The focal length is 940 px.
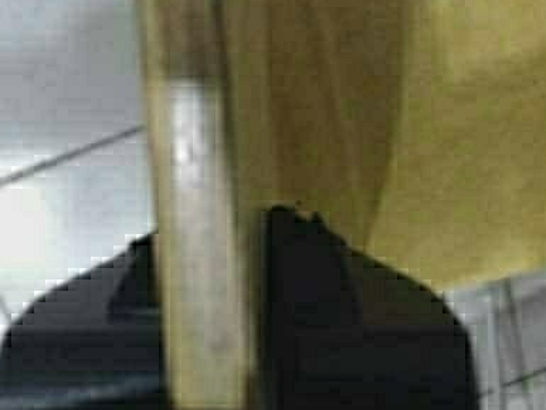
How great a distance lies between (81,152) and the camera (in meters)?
0.88

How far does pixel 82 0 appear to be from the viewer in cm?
81.2

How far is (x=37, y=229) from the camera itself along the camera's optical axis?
2.975 ft

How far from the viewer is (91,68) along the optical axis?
842 millimetres

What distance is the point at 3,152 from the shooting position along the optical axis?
86.1 centimetres

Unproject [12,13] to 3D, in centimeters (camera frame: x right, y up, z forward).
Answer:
(-22.4, 16.5, 80.3)

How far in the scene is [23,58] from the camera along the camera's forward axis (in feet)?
2.70

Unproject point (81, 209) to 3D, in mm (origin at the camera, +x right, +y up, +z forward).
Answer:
(-185, -4, 907)

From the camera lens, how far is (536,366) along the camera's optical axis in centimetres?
115.4

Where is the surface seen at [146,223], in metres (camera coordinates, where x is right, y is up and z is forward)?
(-0.125, -0.018, 0.931)

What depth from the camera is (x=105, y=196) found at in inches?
35.65

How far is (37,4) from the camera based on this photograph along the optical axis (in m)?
0.81
